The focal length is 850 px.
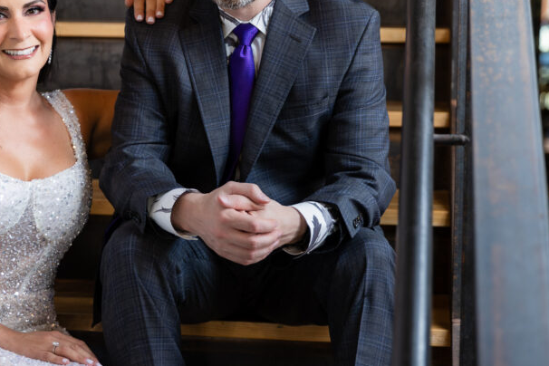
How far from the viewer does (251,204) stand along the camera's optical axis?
1.46m

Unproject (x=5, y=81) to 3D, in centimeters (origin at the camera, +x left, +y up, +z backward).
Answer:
(57, 22, -176)

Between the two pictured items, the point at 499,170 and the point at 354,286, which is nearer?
the point at 499,170

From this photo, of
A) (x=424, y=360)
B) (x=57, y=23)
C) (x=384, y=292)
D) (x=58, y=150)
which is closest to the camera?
(x=424, y=360)

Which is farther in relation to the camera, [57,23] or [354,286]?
[57,23]

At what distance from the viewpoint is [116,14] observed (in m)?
2.59

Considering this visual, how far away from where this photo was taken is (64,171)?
176cm

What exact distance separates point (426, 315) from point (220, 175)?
0.87 meters

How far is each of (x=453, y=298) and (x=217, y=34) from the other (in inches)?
28.0

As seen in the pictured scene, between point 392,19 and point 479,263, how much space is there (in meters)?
1.74

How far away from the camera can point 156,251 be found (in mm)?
1556

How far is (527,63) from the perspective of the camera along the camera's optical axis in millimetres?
1053

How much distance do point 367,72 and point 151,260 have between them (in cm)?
58

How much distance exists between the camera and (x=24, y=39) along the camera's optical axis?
5.52 feet

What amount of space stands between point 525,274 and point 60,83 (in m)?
1.72

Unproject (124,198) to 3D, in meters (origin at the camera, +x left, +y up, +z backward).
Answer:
(0.29, -0.03, -1.60)

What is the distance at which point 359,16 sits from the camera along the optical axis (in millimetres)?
1743

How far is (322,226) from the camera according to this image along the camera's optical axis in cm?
154

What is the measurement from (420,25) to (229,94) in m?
0.66

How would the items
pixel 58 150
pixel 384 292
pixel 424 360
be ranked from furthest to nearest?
pixel 58 150, pixel 384 292, pixel 424 360

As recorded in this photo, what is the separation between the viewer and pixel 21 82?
5.79 feet

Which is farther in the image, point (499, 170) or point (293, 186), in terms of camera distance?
point (293, 186)

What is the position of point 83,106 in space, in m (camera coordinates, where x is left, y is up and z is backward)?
(0.44, 0.18, -1.95)
